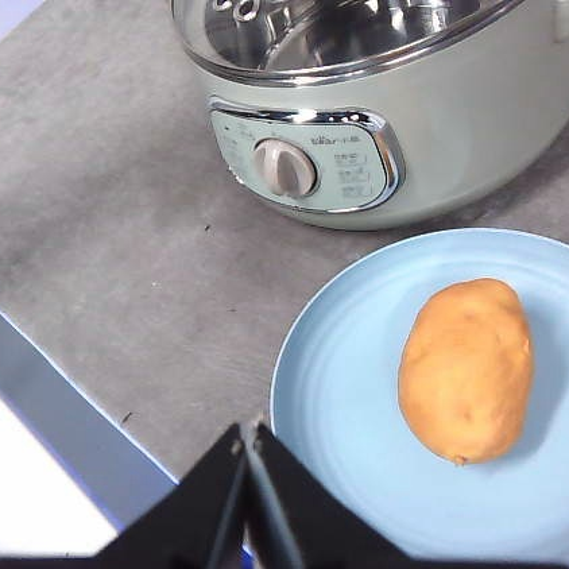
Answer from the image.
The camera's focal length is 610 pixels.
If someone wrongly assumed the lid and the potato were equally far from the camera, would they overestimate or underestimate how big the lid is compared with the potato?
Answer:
underestimate
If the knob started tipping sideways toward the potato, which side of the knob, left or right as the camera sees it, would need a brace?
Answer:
right
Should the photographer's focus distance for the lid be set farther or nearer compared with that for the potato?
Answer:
farther
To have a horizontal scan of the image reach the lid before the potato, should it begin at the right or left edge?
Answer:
left
